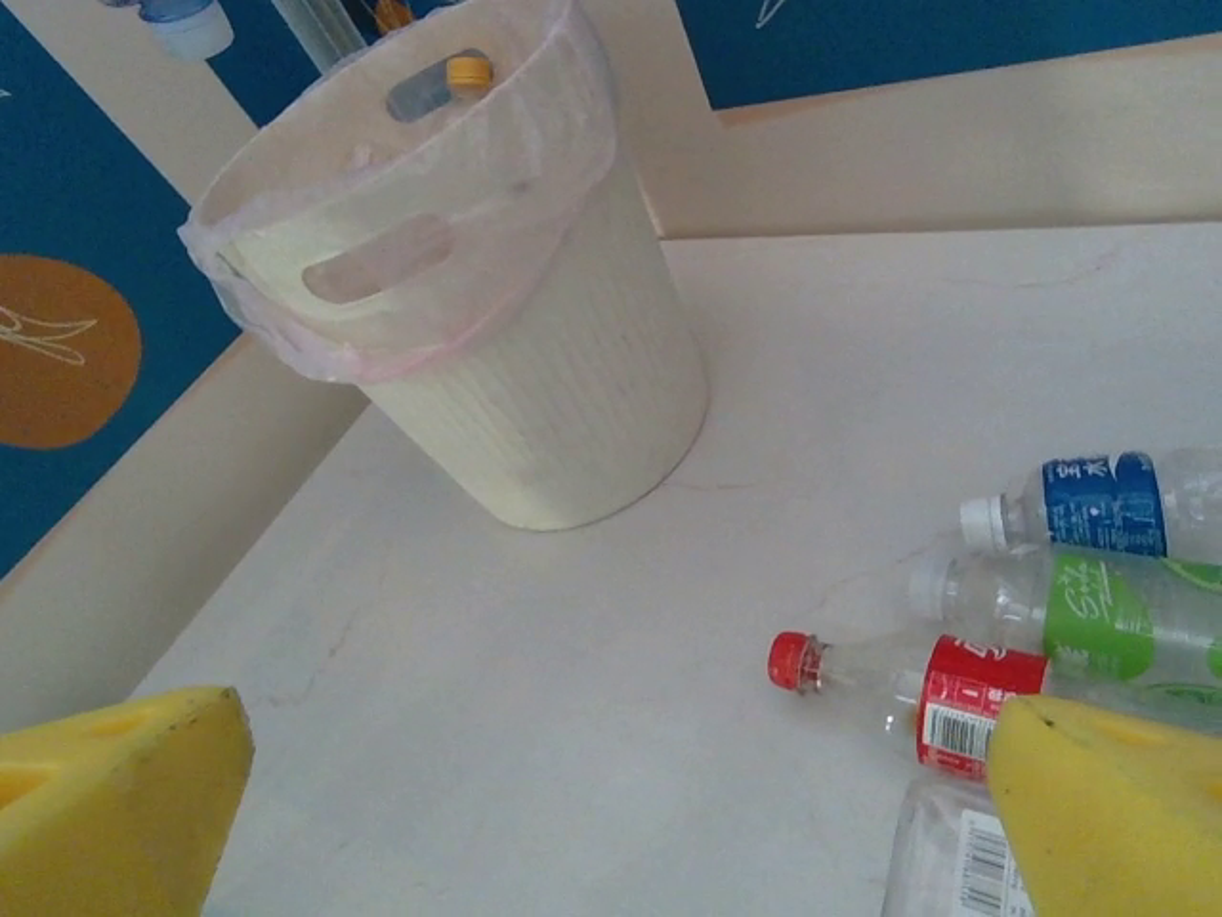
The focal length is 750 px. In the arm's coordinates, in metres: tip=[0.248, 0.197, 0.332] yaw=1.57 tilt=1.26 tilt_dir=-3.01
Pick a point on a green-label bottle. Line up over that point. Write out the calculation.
Green-label bottle: pixel (1089, 608)
Spot straight below the gripper: below the picture
Offset right in the picture ~ 0.119 m
Offset up in the picture ~ 0.143 m
Picture right, in the arm's axes = (cos(yaw), sin(yaw)) = (cos(1.57), sin(1.57)) = (0.001, 1.000)
Picture up, in the arm's axes = (-sin(yaw), cos(yaw)) = (-1.000, 0.001)
Move = offset right * picture right + offset up * picture up = 0.119 * (0.001, 1.000) + 0.143 * (-1.000, 0.001) = (-0.143, 0.119) m
Goal = tip + move = (0.248, 0.197) + (-0.143, 0.119) = (0.105, 0.316) m
Length of the move = sqrt((-0.143)**2 + 0.119**2) = 0.186 m
Lined up before moving (within 0.02 m)? 0.186 >= 0.02, so no
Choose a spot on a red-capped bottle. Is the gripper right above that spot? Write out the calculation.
Red-capped bottle: pixel (917, 692)
Spot straight below the gripper: below the picture
Offset right in the picture ~ 0.038 m
Offset up in the picture ~ 0.121 m
Picture right, in the arm's axes = (cos(yaw), sin(yaw)) = (cos(1.57), sin(1.57)) = (0.001, 1.000)
Picture up, in the arm's axes = (-sin(yaw), cos(yaw)) = (-1.000, 0.001)
Move = offset right * picture right + offset up * picture up = 0.038 * (0.001, 1.000) + 0.121 * (-1.000, 0.001) = (-0.121, 0.038) m
Goal = tip + move = (0.248, 0.197) + (-0.121, 0.038) = (0.127, 0.235) m
Length of the move = sqrt((-0.121)**2 + 0.038**2) = 0.127 m
Lined up (within 0.02 m)? 0.127 >= 0.02, so no
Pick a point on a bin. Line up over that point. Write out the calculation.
Bin: pixel (516, 363)
Spot straight below the gripper: below the picture
Offset right in the picture ~ -0.128 m
Offset up in the picture ~ 0.306 m
Picture right, in the arm's axes = (cos(yaw), sin(yaw)) = (cos(1.57), sin(1.57)) = (0.001, 1.000)
Picture up, in the arm's axes = (-sin(yaw), cos(yaw)) = (-1.000, 0.001)
Move = offset right * picture right + offset up * picture up = -0.128 * (0.001, 1.000) + 0.306 * (-1.000, 0.001) = (-0.306, -0.128) m
Goal = tip + move = (0.248, 0.197) + (-0.306, -0.128) = (-0.058, 0.069) m
Length of the move = sqrt((-0.306)**2 + (-0.128)**2) = 0.332 m
Lined up before moving (within 0.02 m)? 0.332 >= 0.02, so no
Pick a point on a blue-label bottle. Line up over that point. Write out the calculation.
Blue-label bottle: pixel (1098, 501)
Spot straight below the gripper: below the picture
Offset right in the picture ~ 0.143 m
Offset up in the picture ~ 0.194 m
Picture right, in the arm's axes = (cos(yaw), sin(yaw)) = (cos(1.57), sin(1.57)) = (0.001, 1.000)
Picture up, in the arm's axes = (-sin(yaw), cos(yaw)) = (-1.000, 0.001)
Move = offset right * picture right + offset up * picture up = 0.143 * (0.001, 1.000) + 0.194 * (-1.000, 0.001) = (-0.194, 0.143) m
Goal = tip + move = (0.248, 0.197) + (-0.194, 0.143) = (0.054, 0.340) m
Length of the move = sqrt((-0.194)**2 + 0.143**2) = 0.241 m
Lined up before moving (within 0.02 m)? 0.241 >= 0.02, so no
